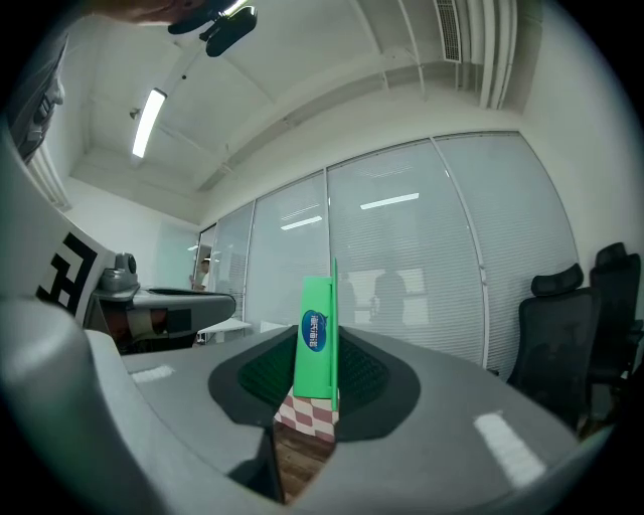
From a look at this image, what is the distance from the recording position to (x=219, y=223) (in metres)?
2.318

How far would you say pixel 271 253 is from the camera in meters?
1.522

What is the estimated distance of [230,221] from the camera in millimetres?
2115

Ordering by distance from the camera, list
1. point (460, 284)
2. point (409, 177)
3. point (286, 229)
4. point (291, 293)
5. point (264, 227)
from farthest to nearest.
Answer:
1. point (264, 227)
2. point (286, 229)
3. point (291, 293)
4. point (409, 177)
5. point (460, 284)

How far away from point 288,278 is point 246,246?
81.8 cm

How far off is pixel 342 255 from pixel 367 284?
0.938ft

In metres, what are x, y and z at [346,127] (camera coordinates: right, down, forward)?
(0.281, -1.434, 1.407)

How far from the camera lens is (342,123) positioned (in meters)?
1.453

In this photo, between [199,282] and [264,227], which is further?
[199,282]

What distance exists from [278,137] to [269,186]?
1042mm

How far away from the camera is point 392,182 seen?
1.063 metres

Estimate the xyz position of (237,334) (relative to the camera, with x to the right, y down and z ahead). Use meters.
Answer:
(-0.966, 0.930, 1.501)

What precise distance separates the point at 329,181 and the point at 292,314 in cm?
126.8

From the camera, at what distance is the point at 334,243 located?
120.3 cm

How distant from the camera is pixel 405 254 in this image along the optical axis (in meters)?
0.929

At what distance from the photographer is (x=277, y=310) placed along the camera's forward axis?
1.335m

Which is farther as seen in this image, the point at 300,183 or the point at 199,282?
the point at 199,282

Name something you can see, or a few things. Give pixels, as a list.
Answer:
- green carton [315, 337]
